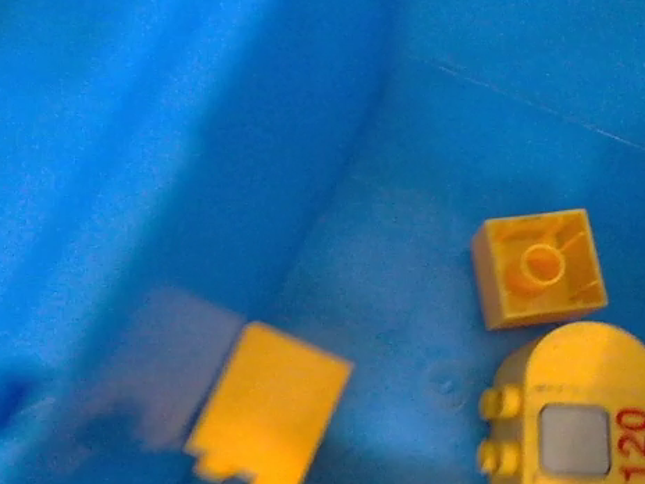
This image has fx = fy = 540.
Prompt: The blue bin at (124, 175) never gets reached by a sideways scan starting at the image centre if the scan goes which way, right or left?
Response: right

Prompt: After a horizontal flip of this frame, like a selfie preview, where would the blue bin at (124, 175) appear: right or left?
Response: right

Prompt: If this photo were flipped top-to-bottom, on which side of centre would the orange lego at (538, 273) be: right or left?
Response: right

